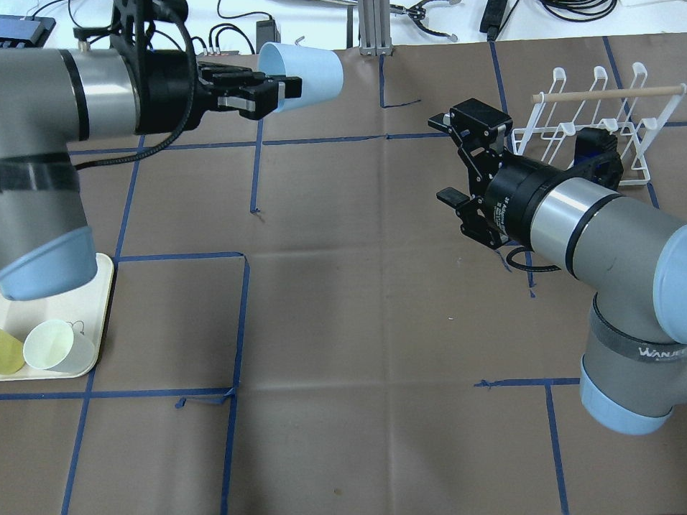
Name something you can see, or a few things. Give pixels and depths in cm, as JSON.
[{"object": "aluminium frame post", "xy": [374, 29], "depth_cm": 100.6}, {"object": "black power strip", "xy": [493, 12], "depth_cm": 119.5}]
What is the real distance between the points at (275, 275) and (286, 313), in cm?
7.3
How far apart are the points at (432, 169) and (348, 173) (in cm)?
15.9
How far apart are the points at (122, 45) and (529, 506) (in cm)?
74.1
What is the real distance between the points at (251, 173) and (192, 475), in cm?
53.5
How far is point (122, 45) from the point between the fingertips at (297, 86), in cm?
18.7
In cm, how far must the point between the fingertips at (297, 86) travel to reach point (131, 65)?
18.8
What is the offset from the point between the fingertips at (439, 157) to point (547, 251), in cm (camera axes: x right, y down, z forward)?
6.9, 10.8, -15.2
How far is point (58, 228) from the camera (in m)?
0.402
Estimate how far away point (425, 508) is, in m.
0.713
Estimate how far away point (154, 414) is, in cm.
78.7
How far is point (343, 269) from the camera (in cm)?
87.3
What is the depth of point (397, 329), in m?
0.825
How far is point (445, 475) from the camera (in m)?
0.725
